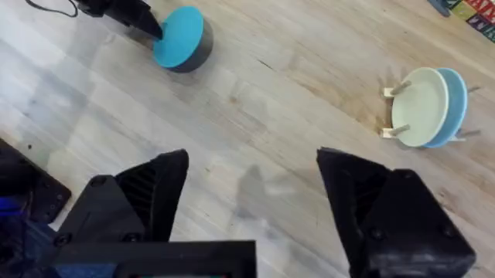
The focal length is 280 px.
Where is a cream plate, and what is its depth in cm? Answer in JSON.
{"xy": [418, 104], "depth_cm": 40.6}
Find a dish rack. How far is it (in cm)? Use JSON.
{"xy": [396, 91], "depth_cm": 45.4}
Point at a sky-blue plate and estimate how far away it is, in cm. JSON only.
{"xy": [458, 97], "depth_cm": 36.3}
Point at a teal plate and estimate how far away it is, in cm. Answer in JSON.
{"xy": [177, 35], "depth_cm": 48.9}
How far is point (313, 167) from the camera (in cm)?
47.7
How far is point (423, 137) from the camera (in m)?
0.389
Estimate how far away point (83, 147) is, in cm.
50.9
